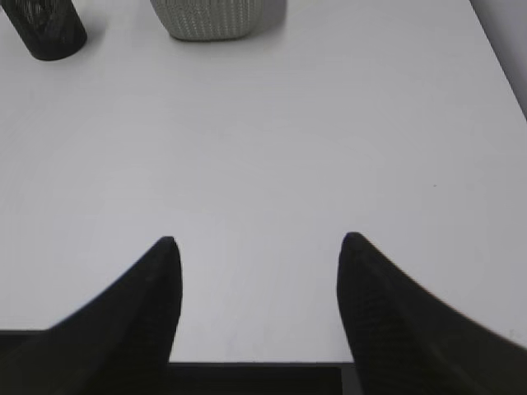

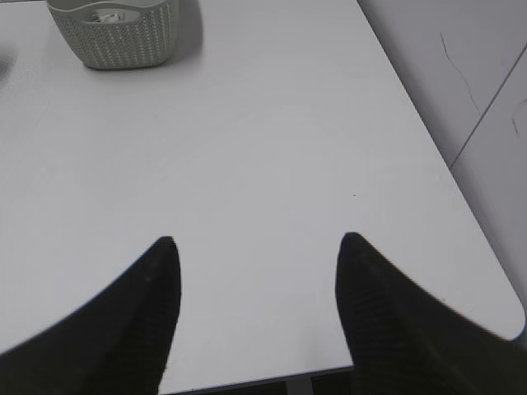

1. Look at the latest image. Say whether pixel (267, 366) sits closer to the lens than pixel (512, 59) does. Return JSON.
{"answer": true}
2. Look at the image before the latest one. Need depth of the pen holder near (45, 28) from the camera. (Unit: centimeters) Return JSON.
{"answer_cm": 49.6}
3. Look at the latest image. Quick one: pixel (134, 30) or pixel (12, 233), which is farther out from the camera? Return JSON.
{"answer": "pixel (134, 30)"}
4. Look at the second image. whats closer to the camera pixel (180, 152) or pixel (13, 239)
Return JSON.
{"answer": "pixel (13, 239)"}
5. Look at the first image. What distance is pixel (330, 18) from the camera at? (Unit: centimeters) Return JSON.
{"answer_cm": 54.2}
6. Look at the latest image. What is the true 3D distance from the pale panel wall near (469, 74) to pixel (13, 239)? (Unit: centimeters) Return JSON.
{"answer_cm": 47.9}
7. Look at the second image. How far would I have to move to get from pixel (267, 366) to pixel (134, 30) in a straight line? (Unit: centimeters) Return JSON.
{"answer_cm": 38.9}
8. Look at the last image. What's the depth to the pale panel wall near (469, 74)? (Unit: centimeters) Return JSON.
{"answer_cm": 42.9}
